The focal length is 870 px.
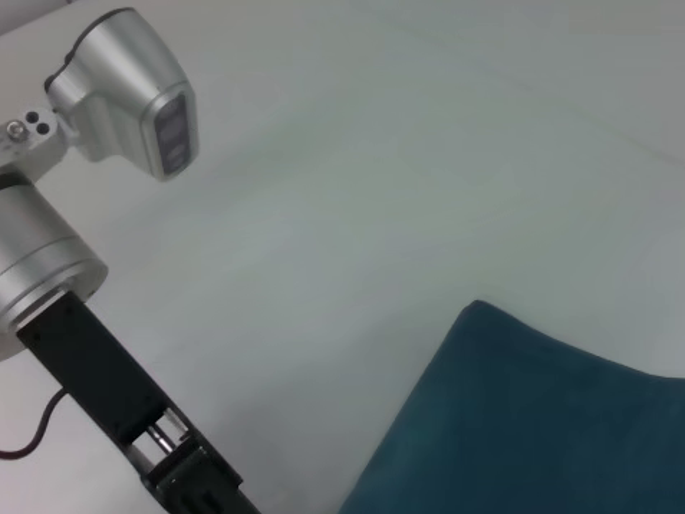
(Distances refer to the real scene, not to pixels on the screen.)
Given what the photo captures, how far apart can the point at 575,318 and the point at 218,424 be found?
20.1 cm

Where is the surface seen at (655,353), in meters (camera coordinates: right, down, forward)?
(0.163, 0.051, 0.446)

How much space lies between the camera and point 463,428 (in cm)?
43.2

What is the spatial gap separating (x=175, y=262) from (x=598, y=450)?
0.949ft

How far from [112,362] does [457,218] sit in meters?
0.252

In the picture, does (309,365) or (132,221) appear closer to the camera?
(309,365)

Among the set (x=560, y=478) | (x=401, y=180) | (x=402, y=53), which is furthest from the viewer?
(x=402, y=53)

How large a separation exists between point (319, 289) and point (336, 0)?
0.353 m

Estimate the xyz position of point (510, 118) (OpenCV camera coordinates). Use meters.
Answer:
(0.119, -0.098, 0.611)

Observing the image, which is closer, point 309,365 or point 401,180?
point 309,365

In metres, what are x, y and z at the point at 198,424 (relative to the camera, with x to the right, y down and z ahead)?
(-0.076, 0.089, 0.468)

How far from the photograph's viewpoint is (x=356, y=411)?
0.455 meters

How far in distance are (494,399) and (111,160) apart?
1.179 ft

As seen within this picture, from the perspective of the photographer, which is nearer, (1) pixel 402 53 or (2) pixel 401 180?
(2) pixel 401 180

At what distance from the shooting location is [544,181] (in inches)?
21.92

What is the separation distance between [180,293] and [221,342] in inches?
2.12

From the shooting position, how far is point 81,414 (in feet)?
1.603

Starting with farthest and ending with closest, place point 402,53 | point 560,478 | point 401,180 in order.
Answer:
1. point 402,53
2. point 401,180
3. point 560,478

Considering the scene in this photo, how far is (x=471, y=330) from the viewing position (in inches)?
18.71

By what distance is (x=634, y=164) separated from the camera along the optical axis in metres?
0.553

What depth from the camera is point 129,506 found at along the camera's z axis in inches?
17.34

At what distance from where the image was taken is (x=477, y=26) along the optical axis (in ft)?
2.318

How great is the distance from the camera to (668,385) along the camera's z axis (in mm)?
429
